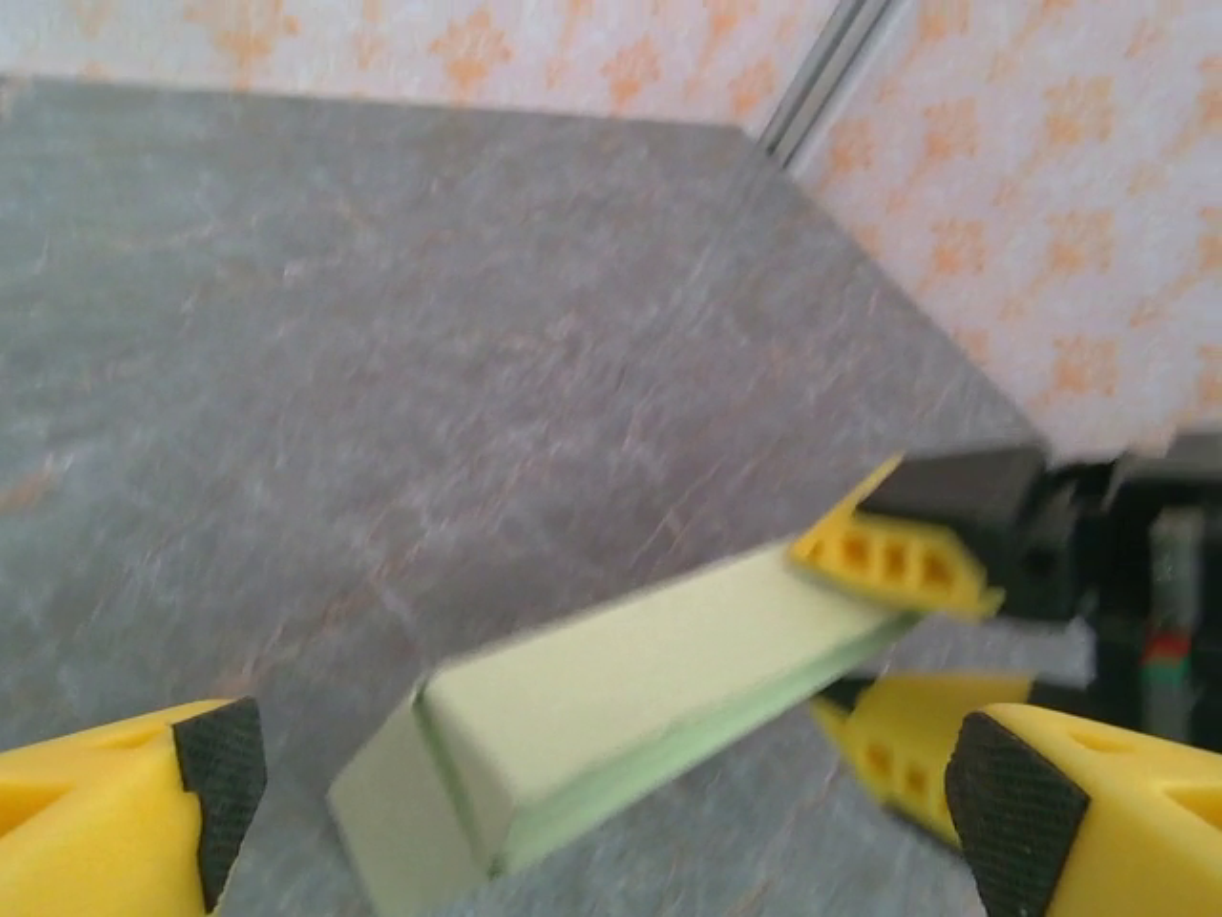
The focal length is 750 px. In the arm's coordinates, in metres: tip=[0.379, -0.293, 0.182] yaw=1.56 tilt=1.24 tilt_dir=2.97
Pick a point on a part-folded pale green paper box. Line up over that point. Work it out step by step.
Part-folded pale green paper box: pixel (541, 734)
Where the gripper would land: (477, 860)
Gap right in the image: about 0.006 m
Gap up in the image: about 0.019 m
Image right, in the arm's axes = (cos(yaw), sin(yaw)) = (cos(1.56), sin(1.56)) = (0.011, 1.000)
Image up, in the arm's axes = (-sin(yaw), cos(yaw)) = (-1.000, 0.011)
Move = gap right * image right + gap up * image up = 0.006 * (0.011, 1.000) + 0.019 * (-1.000, 0.011) = (-0.019, 0.006) m
Target = tip + move = (0.379, -0.293) + (-0.019, 0.006) = (0.360, -0.287) m
Distance to move = sqrt((-0.019)^2 + 0.006^2) = 0.01992 m
Lined up already (within 0.02 m)? 0.01992 < 0.02, so yes
